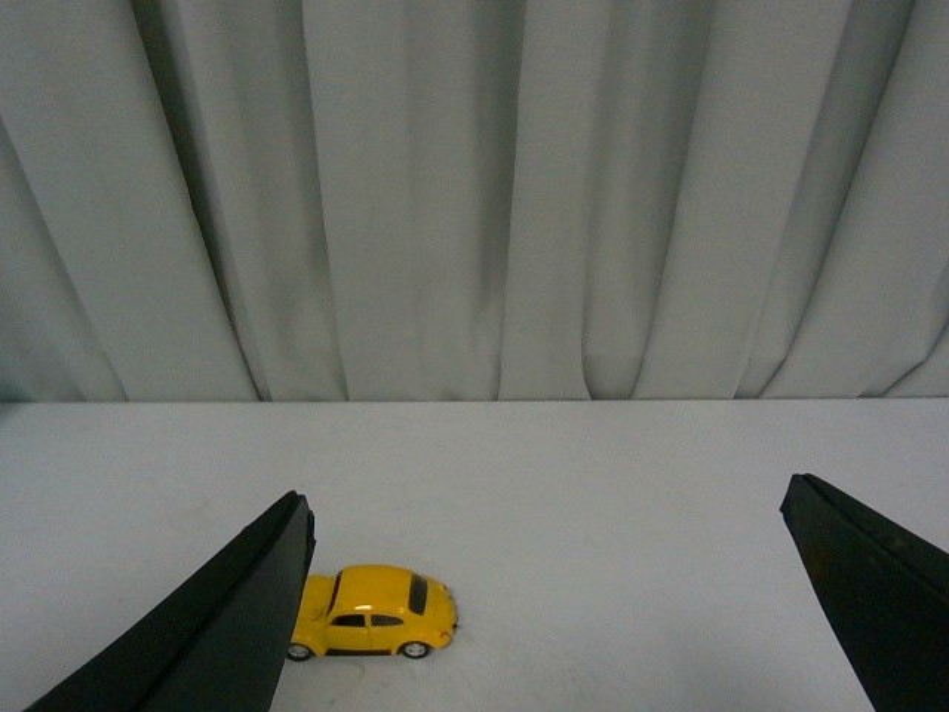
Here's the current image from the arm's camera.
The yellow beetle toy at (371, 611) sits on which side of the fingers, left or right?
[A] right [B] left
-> [B]
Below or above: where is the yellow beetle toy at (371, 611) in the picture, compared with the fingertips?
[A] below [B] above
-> [A]
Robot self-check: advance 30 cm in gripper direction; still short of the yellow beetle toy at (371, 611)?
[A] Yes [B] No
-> [B]
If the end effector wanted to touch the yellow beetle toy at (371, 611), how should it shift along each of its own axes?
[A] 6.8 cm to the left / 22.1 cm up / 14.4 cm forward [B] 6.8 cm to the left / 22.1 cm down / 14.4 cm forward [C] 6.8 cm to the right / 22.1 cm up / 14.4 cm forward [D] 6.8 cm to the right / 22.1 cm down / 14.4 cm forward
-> [B]
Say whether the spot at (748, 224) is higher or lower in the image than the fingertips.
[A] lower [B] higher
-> [B]
